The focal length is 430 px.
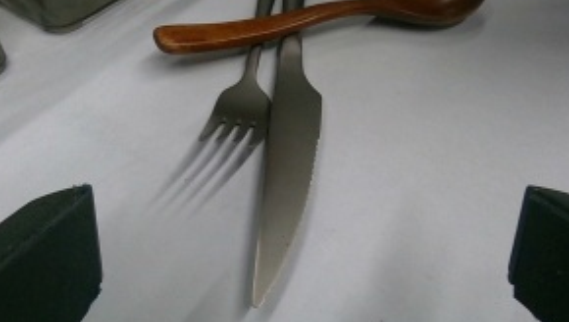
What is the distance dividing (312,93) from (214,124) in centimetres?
4.5

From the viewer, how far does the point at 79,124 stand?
165 millimetres

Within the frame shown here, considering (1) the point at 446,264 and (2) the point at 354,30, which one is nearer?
(1) the point at 446,264

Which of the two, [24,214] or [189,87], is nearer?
[24,214]

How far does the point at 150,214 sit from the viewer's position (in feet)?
0.470

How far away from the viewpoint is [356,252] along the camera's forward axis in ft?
0.472

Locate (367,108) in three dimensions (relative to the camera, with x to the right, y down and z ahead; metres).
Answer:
(0.036, -0.023, 0.189)

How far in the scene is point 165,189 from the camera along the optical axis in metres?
0.151

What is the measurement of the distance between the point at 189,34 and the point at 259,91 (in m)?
0.038

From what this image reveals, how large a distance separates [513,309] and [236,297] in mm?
89

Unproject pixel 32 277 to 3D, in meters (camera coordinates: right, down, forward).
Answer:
(-0.039, 0.018, 0.063)

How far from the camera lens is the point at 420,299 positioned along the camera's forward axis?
0.447 ft

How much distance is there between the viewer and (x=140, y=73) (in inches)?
7.37

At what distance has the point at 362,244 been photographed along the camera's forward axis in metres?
0.146

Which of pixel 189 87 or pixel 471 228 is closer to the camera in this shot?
pixel 471 228

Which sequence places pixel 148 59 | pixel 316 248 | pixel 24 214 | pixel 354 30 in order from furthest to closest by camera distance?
1. pixel 354 30
2. pixel 148 59
3. pixel 316 248
4. pixel 24 214

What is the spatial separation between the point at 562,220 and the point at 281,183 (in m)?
0.092

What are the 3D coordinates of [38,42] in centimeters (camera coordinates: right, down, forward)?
(-11.4, -5.5, 19.3)

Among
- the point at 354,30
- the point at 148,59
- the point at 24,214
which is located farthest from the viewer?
the point at 354,30

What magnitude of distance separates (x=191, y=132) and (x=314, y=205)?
0.188 ft

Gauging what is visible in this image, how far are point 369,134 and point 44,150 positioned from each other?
128mm

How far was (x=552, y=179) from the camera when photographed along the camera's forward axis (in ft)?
0.575

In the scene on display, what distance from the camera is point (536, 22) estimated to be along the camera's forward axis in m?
0.251
